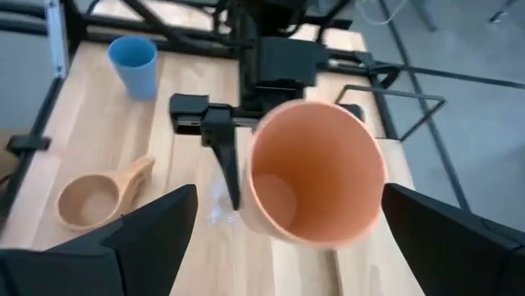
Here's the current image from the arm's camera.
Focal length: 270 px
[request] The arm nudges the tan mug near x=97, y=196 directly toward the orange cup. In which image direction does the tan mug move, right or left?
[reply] right
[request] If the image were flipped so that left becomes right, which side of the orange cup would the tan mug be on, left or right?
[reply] right
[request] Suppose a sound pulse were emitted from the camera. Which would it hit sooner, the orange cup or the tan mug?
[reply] the orange cup
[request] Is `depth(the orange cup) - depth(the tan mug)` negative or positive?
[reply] negative
